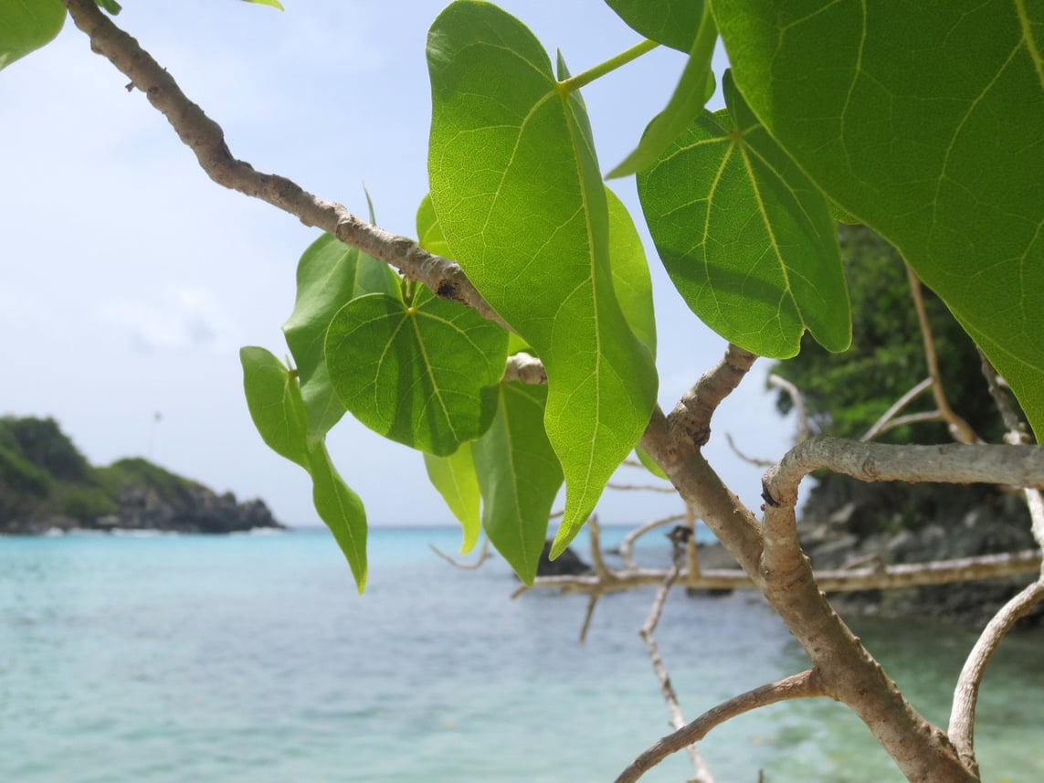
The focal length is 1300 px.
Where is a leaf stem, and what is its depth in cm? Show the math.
Pixel: (606, 66)
Opposite edges: (560, 89), (656, 42)
Size in the image = √((656 - 560)² + (89 - 42)²) = 107 px
Actual size ≈ 3.7 cm
Distance = focal length · actual size / size in the image = 1300 · 3.7 / 107 = 45.0 cm
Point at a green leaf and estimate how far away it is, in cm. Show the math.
Pixel: (746, 236)
Opposite edges: (688, 132), (827, 349)
Size in the image = √((827 - 688)² + (349 - 132)²) = 258 px
Actual size ≈ 9.3 cm
Distance = focal length · actual size / size in the image = 1300 · 9.3 / 258 = 46.9 cm
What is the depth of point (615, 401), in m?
0.451
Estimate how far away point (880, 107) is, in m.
0.403
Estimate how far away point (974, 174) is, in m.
0.402
